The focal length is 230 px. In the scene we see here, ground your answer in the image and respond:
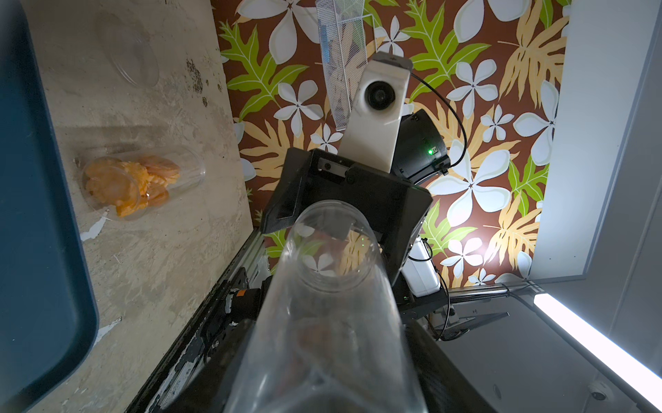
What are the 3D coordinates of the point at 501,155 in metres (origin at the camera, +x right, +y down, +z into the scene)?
(0.531, -0.140, 0.715)

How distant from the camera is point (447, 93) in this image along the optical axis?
669 mm

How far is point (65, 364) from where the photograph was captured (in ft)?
0.647

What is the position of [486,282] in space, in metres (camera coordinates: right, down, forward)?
(0.568, 0.266, 0.835)

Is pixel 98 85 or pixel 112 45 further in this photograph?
pixel 112 45

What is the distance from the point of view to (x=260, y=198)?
2.485 feet

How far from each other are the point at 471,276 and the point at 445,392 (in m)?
0.919

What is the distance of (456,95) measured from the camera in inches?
26.38

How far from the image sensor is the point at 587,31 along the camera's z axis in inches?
25.16

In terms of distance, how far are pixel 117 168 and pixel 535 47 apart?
3.156 ft

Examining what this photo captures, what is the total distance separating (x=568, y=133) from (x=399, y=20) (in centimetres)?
61.2

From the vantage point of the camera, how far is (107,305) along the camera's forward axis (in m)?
0.243

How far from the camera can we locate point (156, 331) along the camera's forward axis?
1.006 feet

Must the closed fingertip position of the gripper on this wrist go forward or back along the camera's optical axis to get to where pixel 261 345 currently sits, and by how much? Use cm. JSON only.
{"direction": "back", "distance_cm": 2.6}

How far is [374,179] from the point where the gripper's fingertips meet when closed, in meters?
0.125

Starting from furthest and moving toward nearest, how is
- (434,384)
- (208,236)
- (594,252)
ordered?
(594,252) > (208,236) > (434,384)

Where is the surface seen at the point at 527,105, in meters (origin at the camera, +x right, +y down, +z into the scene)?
(0.584, -0.274, 0.681)

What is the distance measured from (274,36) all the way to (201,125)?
1.147 ft

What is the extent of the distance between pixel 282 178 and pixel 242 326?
0.099m

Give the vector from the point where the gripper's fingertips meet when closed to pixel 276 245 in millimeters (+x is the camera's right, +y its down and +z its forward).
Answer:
(-185, 85, 705)

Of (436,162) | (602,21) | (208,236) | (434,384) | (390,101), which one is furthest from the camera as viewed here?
(602,21)

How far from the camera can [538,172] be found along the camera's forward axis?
2.417ft

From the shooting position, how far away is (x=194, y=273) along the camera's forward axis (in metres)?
0.400

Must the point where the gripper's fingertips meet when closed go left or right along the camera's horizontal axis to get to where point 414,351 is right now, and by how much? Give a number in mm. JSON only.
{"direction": "right", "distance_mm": 29}

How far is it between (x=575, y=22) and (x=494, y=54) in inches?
8.87

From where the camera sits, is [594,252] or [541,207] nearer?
[541,207]

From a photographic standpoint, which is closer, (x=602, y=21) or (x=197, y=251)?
(x=197, y=251)
